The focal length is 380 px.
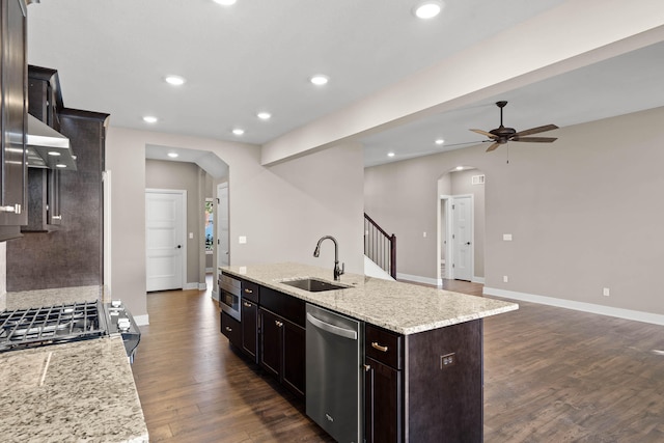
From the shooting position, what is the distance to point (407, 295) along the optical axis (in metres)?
2.57

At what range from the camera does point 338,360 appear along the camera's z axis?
2.21 metres

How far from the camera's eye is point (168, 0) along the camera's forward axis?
7.22ft

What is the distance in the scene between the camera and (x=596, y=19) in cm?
212

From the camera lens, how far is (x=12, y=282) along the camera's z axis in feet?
9.20

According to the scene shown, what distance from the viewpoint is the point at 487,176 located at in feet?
23.5

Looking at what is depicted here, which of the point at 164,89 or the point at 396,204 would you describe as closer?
the point at 164,89

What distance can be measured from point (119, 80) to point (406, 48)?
2532 mm

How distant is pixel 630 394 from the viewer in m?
2.98

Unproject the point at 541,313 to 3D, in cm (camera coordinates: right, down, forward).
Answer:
(309, 136, 557)

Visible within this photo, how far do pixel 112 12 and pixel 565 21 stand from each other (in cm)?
275

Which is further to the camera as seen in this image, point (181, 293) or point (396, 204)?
point (396, 204)

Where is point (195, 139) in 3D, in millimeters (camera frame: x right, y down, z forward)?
(-2052, -1233, 5668)

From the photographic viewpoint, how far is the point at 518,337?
4.44 m

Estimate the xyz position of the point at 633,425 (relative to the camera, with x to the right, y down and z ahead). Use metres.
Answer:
(2.03, 1.38, 2.54)

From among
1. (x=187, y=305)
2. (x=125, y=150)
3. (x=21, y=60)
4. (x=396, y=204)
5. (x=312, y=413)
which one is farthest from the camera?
(x=396, y=204)

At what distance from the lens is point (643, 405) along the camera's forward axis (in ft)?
9.27

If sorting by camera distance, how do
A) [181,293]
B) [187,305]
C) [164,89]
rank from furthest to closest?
1. [181,293]
2. [187,305]
3. [164,89]

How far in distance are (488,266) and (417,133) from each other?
9.56ft

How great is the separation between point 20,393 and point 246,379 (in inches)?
94.8

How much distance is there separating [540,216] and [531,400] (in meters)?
4.21

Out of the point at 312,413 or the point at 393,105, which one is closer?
the point at 312,413

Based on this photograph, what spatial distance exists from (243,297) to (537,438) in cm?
256
